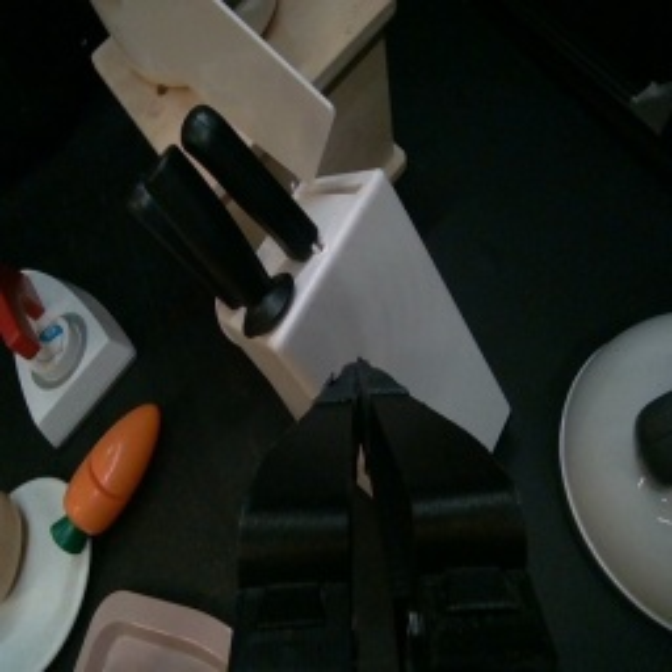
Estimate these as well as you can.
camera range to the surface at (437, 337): 18.9 cm
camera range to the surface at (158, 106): 22.5 cm
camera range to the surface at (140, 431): 25.9 cm
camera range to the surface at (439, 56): 35.2 cm
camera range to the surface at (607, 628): 19.4 cm
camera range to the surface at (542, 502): 21.8 cm
